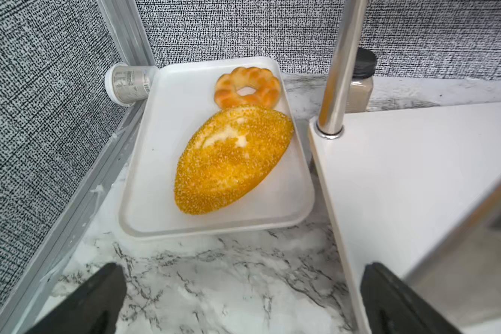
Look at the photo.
Q1. To spot the white tray at 143,155 near the beginning of an edge-to-edge sweep of the photo, should the sweep begin at the left or right edge?
A1. Left.

Q2. For the part of the white tray at 143,155 to be kept by the crop, which half of the frame should be trimmed off, right or left?
A2. Right.

